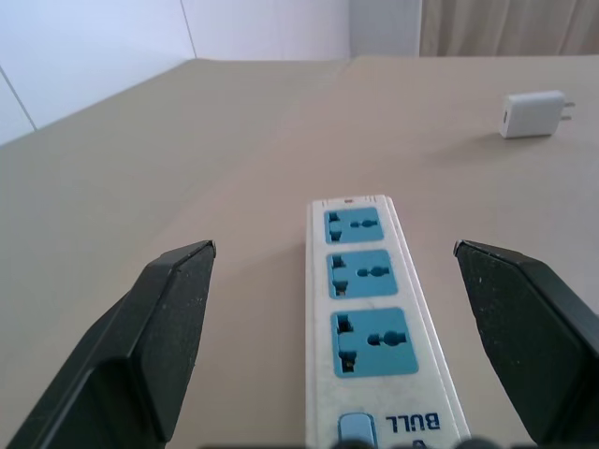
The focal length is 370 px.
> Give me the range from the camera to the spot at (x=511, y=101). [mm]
330 mm
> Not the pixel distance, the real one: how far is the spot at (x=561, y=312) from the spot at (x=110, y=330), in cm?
7.8 cm
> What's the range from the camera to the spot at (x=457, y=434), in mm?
113 mm
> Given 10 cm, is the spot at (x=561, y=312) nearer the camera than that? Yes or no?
yes
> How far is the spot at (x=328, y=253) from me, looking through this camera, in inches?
7.6 in
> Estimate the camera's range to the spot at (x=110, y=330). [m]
0.061 m
